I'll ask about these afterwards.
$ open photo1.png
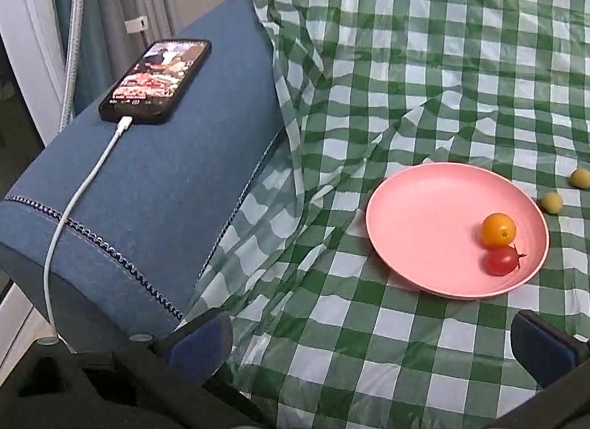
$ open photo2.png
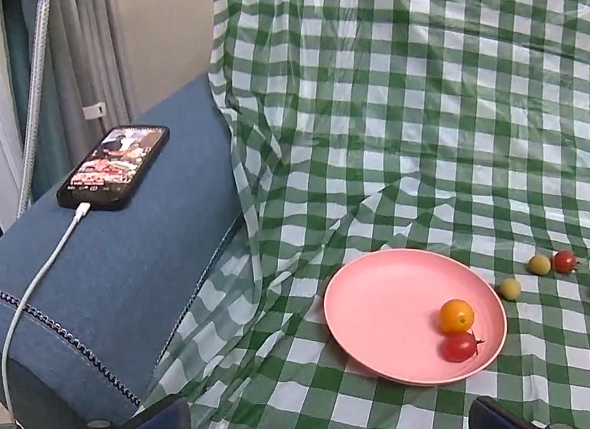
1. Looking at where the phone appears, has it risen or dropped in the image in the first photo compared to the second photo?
Risen
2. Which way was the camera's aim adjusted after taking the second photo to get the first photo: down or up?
Down
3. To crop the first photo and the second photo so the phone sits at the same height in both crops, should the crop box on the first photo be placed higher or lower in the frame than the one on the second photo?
Higher
